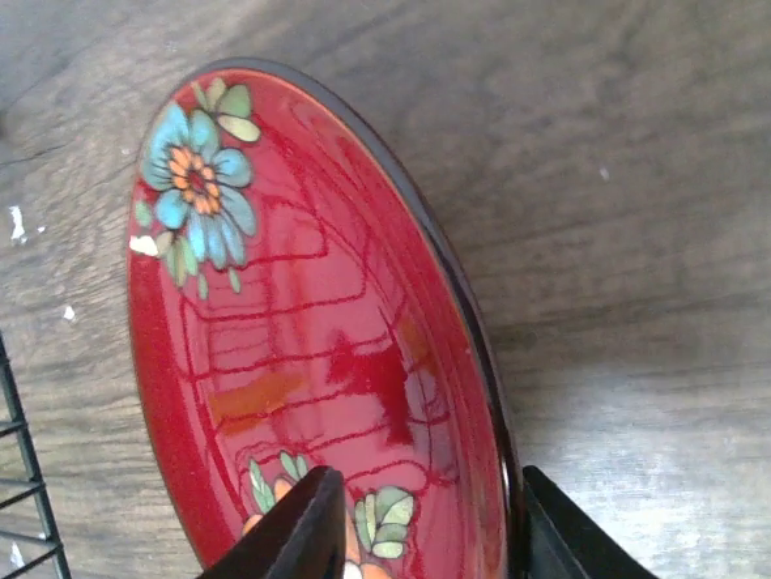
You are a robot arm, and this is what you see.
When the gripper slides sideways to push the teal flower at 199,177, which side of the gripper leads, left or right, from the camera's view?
left
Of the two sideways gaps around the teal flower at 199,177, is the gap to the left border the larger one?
no
